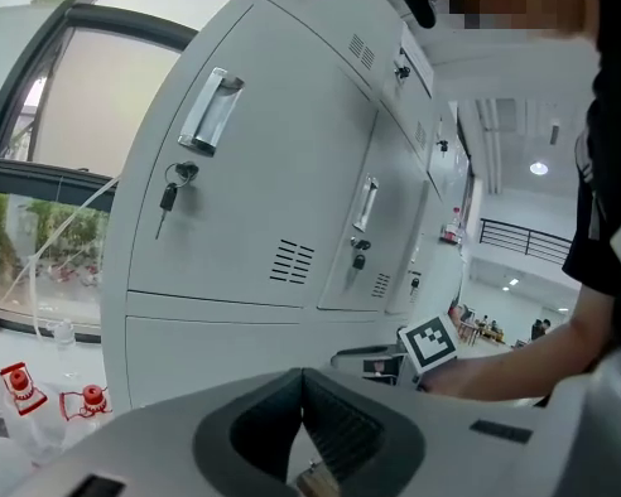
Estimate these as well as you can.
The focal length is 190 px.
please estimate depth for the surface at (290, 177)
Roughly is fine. 0.26 m
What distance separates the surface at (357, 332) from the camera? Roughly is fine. 0.45 m
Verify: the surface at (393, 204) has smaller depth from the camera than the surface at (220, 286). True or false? false
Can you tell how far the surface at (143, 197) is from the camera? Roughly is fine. 0.15 m
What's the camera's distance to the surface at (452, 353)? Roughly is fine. 0.20 m
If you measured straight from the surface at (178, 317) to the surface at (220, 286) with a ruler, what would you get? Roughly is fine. 0.06 m
